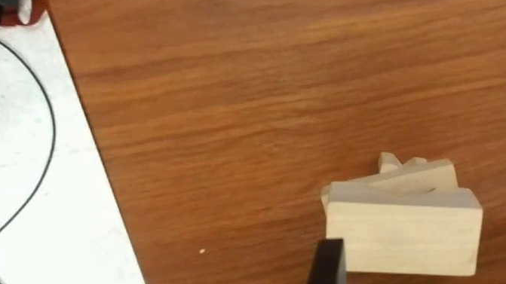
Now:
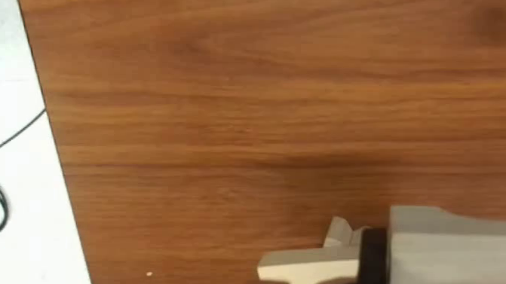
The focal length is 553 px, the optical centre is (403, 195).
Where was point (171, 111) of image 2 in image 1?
[205, 73]
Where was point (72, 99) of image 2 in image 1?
[105, 78]
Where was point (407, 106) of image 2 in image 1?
[434, 26]
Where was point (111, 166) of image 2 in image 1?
[151, 141]
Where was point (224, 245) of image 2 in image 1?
[273, 206]
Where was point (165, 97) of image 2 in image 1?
[197, 60]
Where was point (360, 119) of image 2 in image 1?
[390, 47]
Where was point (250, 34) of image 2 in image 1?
out of view
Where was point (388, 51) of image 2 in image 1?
out of view
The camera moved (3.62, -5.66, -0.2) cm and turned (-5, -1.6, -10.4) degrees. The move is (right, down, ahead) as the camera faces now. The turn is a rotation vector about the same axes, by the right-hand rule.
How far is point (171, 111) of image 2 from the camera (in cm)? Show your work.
Same point in image 1: (205, 73)
Lens distortion: small
Without the rotation = (205, 73) rotated by (5, 1.6, 10.4) degrees = (247, -10)
Parallax in y = -10 - 111 = -121 px
Pixels from centre = -10 - 195 = -205 px
Depth = (focal length * move down - pixels from centre * move ahead) / parallax = (553 * (-5.66) - (-205) * (-0.2)) / (-121) = (-3129.98 - 41) / (-121) = -3170.98 / (-121) = 26.2 cm
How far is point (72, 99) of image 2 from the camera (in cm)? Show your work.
Same point in image 1: (105, 78)
Lens distortion: small
Without the rotation = (105, 78) rotated by (5, 1.6, 10.4) degrees = (147, -23)
Parallax in y = -23 - 99 = -122 px
Pixels from centre = -23 - 195 = -218 px
Depth = (focal length * move down - pixels from centre * move ahead) / parallax = (553 * (-5.66) - (-218) * (-0.2)) / (-122) = (-3129.98 - 43.6) / (-122) = -3173.58 / (-122) = 26.0 cm
